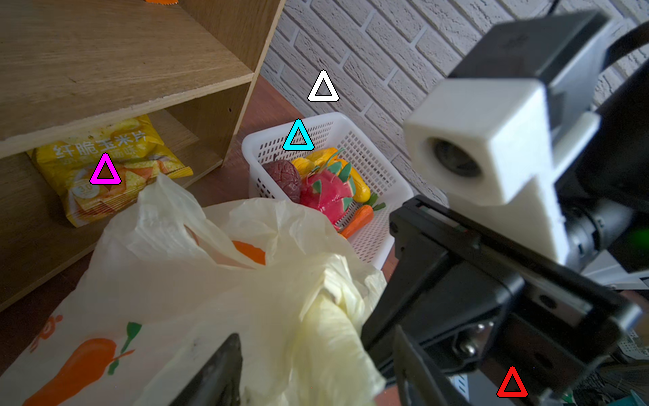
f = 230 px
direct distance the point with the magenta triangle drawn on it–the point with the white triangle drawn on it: 0.56 m
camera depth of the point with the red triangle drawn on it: 0.11 m
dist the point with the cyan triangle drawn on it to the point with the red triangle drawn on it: 0.41 m
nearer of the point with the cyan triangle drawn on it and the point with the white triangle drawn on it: the point with the cyan triangle drawn on it
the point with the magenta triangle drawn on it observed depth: 0.26 m
